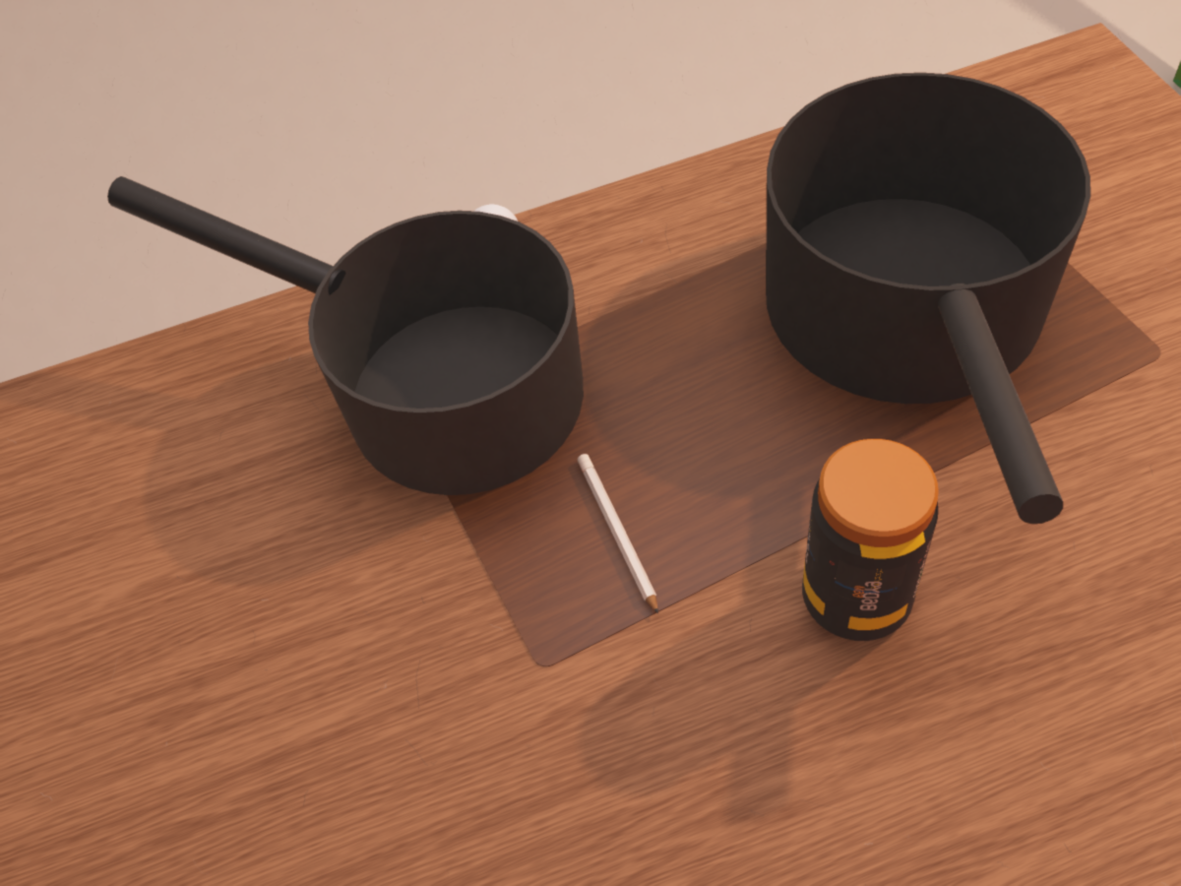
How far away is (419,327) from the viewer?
868mm

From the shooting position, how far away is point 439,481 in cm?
77.2

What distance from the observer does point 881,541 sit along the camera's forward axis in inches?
23.92

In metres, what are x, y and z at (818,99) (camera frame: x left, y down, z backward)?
(-0.154, -0.232, -0.806)

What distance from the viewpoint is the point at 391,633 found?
73.2 centimetres

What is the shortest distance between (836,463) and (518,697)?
0.233 metres

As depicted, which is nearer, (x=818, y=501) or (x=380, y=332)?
(x=818, y=501)

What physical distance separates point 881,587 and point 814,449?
0.158 metres

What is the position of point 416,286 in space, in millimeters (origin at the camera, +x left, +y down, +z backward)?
(124, -111, -848)

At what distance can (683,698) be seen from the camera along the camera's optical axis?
69.1 centimetres

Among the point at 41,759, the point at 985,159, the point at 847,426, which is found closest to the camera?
the point at 41,759

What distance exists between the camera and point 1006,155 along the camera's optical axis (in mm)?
826

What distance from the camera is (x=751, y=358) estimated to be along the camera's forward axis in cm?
82.9

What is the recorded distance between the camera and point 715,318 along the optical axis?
853 mm

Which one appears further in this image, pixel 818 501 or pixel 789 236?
pixel 789 236

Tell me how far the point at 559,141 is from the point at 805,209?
126.5cm

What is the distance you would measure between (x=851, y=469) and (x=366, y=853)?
13.27 inches
